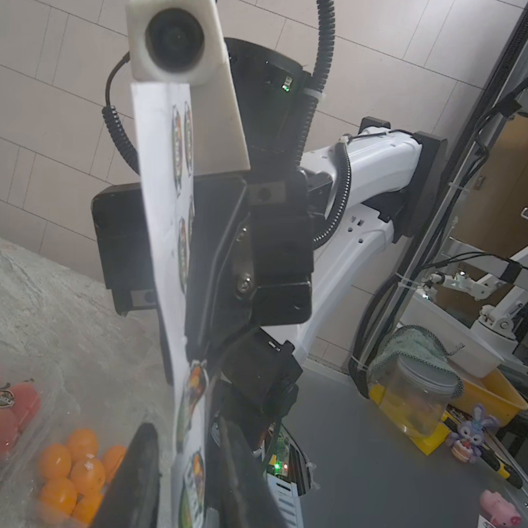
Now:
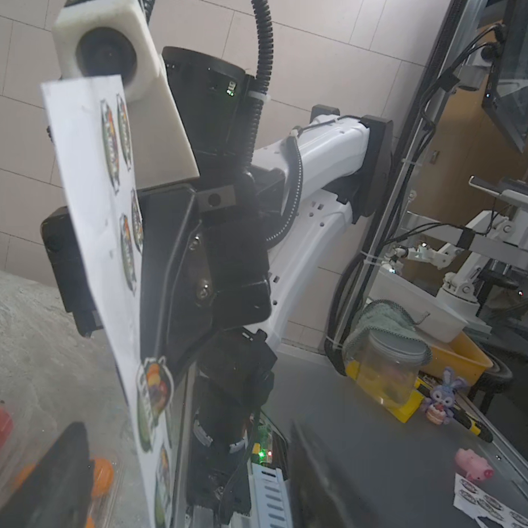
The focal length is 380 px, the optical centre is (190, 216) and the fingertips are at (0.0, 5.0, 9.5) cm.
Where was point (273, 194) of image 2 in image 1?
[319, 197]
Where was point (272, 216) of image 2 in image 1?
[317, 218]
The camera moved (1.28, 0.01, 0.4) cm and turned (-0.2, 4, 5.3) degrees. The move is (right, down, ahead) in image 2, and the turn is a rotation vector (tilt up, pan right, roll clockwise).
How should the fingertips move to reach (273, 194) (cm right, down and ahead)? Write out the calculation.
Same point in image 1: (319, 197)
Lens distortion: small
With the camera's turn undone = (319, 197) rotated by (0.2, -4, -5.3) degrees = (288, 186)
Disparity in x = 288 - 273 = 15 px
Pixels from centre = 288 - 190 = 98 px
Depth = (focal length * move right - pixels from centre * move ahead) / disparity = (380 * 1.28 - 98 * 0.4) / 15 = (486.4 - 39.2) / 15 = 447.2 / 15 = 29.8 cm
Right of the camera = (x - centre x) * depth / focal length = (273 - 190) * 29.8 / 380 = 6.5 cm
Down from the camera = (y - centre y) * depth / focal length = (194 - 216) * 29.8 / 380 = -1.7 cm
Offset = (right, down, depth) - fingertips = (6.5, -1.7, 29.8) - (0.0, 5.0, 9.5) = (6.5, -6.7, 20.3) cm
Between the fingers? no
